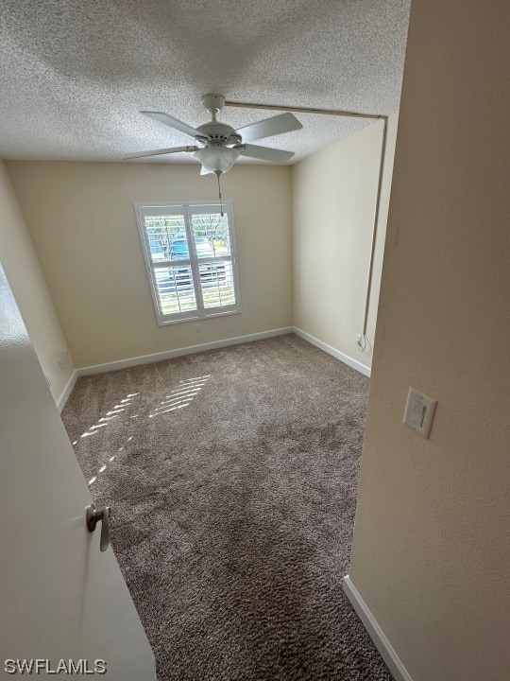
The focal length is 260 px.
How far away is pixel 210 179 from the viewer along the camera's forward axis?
3.10 meters

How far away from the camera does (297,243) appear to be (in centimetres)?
362

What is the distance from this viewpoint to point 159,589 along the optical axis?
4.03 ft

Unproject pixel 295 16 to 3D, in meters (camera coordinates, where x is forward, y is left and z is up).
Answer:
(1.04, -0.16, 1.30)

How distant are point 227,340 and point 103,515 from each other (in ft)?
10.4

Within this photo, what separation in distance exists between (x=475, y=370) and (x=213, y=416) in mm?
2154

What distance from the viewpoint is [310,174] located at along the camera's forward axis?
3109 mm

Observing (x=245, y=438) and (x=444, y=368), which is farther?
(x=245, y=438)

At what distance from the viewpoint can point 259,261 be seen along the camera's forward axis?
3.64m

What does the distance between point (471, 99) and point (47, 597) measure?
1129 millimetres

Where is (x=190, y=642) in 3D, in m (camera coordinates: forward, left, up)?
(1.06, 0.27, -1.24)

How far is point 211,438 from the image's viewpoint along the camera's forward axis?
2154 millimetres

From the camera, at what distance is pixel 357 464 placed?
181 centimetres

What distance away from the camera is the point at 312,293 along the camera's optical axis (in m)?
3.58

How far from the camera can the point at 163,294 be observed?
332 cm

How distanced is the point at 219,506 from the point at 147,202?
10.1 ft

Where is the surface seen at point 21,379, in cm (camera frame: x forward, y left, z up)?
(54, 48, -8)

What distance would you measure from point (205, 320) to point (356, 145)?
255cm

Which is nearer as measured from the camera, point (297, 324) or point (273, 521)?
point (273, 521)

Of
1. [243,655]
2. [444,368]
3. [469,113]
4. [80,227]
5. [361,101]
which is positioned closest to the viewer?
[469,113]

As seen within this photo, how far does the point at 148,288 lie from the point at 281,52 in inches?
101

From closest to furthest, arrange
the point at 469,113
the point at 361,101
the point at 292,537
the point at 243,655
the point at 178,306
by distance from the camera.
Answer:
the point at 469,113
the point at 243,655
the point at 292,537
the point at 361,101
the point at 178,306
